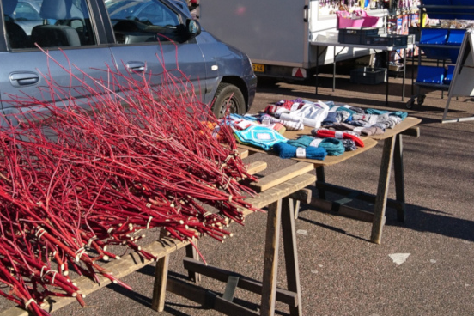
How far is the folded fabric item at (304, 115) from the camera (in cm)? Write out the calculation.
Endpoints: (281, 113), (320, 125)
Physical span: about 27.8 cm
Span in pixels = sqrt((320 - 281)^2 + (125 - 113)^2) = 41 px
Focal length: about 670 px
Depth = focal length * physical span / span in pixels = 670 * 27.8 / 41 = 454.3 cm
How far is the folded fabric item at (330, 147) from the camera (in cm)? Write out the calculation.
Endpoints: (319, 146), (344, 146)
Physical span: about 14.7 cm
Span in pixels = 344 - 319 = 25 px
Depth = focal length * physical span / span in pixels = 670 * 14.7 / 25 = 394.0 cm
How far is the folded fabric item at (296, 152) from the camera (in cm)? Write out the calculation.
Endpoints: (273, 149), (326, 152)
Physical span: about 29.5 cm
Span in pixels = sqrt((326 - 273)^2 + (152 - 149)^2) = 53 px
Depth = focal length * physical span / span in pixels = 670 * 29.5 / 53 = 372.9 cm
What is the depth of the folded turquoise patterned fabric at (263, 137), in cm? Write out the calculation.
Endpoints: (234, 131), (286, 139)
Physical span: about 30.6 cm
Span in pixels = sqrt((286 - 234)^2 + (139 - 131)^2) = 53 px
Depth = focal length * physical span / span in pixels = 670 * 30.6 / 53 = 386.8 cm
